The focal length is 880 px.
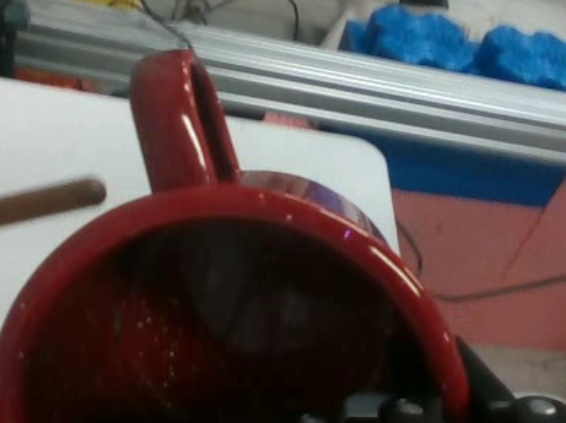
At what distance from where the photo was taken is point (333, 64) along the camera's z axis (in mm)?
955

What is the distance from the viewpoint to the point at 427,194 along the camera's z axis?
115.0 centimetres

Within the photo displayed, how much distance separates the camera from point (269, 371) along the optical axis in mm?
215

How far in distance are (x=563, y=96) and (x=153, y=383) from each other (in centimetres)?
91.2

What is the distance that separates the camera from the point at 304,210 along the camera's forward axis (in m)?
0.151

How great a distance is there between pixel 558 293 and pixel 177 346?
1218 millimetres

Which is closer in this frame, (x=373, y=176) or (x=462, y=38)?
(x=373, y=176)

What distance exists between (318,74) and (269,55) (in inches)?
2.23

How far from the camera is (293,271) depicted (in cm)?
20.6

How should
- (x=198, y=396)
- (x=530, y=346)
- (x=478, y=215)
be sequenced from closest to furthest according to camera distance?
(x=198, y=396) → (x=478, y=215) → (x=530, y=346)

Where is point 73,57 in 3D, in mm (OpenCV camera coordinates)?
(-215, -159, 906)

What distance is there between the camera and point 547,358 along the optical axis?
4.800 feet

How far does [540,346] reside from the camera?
1452 mm

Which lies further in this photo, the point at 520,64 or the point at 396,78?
the point at 520,64

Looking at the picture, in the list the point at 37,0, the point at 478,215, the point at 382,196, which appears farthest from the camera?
the point at 478,215

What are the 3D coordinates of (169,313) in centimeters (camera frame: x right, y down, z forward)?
(-2.7, 2.4, 20.8)

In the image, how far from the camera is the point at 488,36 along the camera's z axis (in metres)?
1.119

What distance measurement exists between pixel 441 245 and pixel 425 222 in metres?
0.058

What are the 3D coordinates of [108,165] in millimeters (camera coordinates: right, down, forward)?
(-138, -36, 694)

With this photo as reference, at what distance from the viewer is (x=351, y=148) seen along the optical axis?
0.778 metres

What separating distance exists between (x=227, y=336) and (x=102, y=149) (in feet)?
1.687

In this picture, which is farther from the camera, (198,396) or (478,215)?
(478,215)

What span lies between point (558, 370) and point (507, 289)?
0.230 meters
